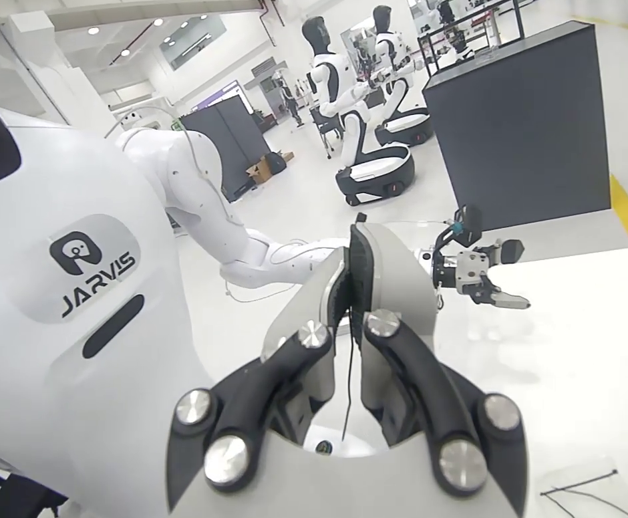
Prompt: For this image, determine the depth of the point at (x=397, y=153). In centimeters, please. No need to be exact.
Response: 264 centimeters

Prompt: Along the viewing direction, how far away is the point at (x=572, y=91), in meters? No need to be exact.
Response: 1.31 meters

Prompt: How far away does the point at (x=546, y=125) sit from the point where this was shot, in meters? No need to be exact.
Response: 1.43 meters

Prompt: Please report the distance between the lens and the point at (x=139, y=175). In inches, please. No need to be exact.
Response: 14 inches

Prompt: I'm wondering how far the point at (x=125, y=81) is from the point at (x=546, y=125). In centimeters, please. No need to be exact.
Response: 675 centimeters

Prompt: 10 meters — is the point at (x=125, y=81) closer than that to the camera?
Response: yes

